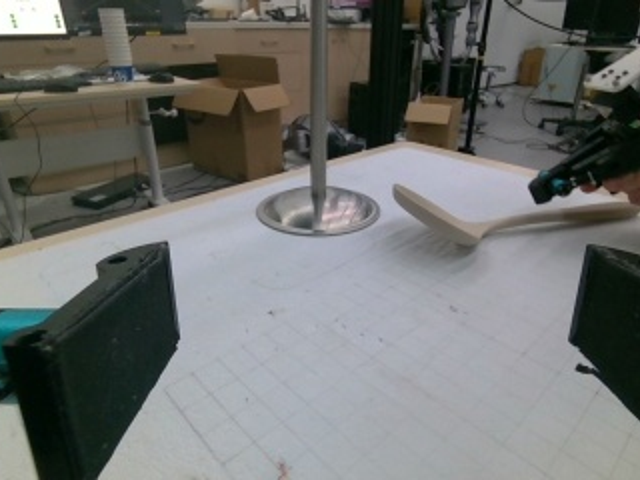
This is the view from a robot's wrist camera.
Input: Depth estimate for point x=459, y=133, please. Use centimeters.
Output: 301.7cm.
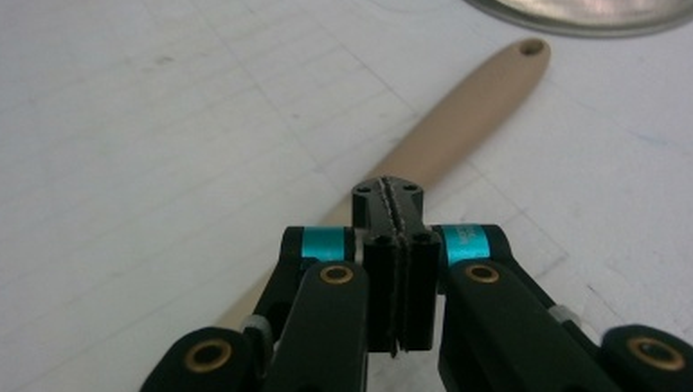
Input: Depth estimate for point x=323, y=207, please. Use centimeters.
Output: 14.1cm.
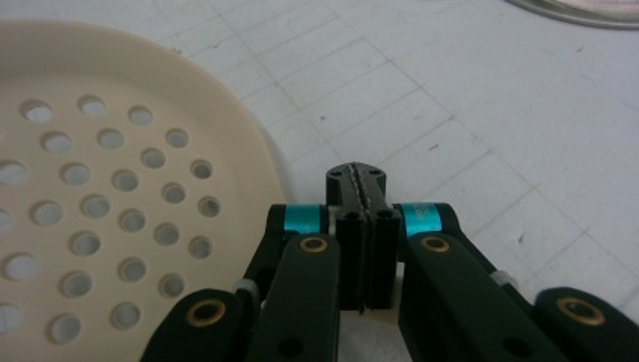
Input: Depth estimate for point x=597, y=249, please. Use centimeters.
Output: 10.2cm.
